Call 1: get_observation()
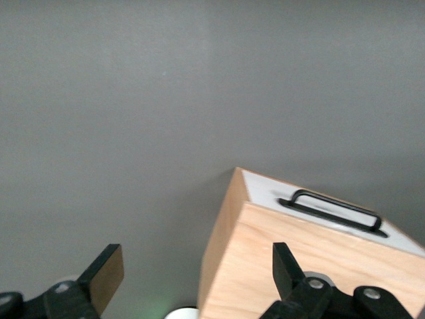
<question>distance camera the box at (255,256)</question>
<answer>40.5 centimeters</answer>
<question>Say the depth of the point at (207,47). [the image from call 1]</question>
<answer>52.6 centimeters</answer>
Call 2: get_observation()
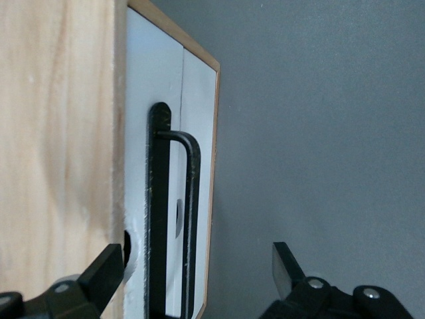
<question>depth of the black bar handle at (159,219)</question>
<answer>20.9 centimeters</answer>
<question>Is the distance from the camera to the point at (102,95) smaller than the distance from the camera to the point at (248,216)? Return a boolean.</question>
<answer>True</answer>
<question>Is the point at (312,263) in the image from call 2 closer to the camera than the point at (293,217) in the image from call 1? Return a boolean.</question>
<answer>True</answer>
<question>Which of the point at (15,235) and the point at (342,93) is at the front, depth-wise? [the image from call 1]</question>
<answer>The point at (342,93)</answer>
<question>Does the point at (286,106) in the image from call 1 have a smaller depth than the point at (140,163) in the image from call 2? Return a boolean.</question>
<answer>False</answer>
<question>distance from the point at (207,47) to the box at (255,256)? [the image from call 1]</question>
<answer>41.0 centimeters</answer>
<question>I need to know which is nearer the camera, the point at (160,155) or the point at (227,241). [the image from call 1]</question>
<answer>The point at (227,241)</answer>
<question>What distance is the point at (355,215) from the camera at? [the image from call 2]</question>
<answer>31.2 centimeters</answer>
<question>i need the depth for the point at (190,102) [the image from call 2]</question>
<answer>25.7 centimeters</answer>
